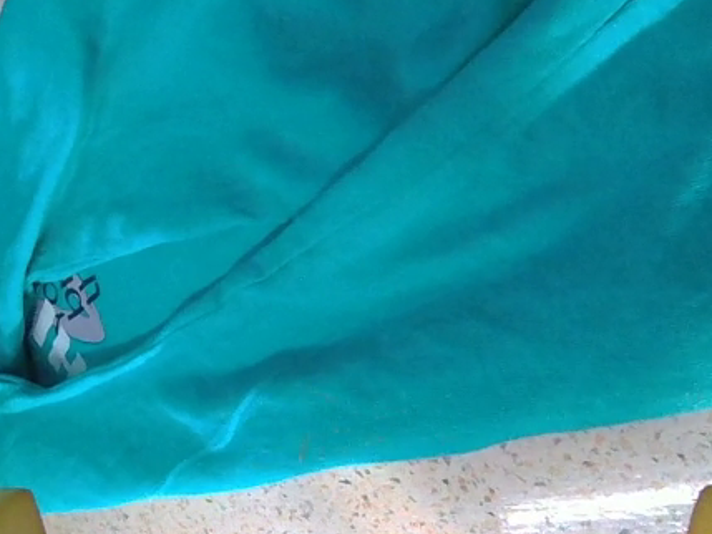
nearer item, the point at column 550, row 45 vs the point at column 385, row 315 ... point at column 550, row 45
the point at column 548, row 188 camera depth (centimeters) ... 14.7
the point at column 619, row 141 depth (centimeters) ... 13.6
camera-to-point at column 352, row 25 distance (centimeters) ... 17.0
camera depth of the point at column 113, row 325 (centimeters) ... 28.4
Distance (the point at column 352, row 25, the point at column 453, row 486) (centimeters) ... 13.1
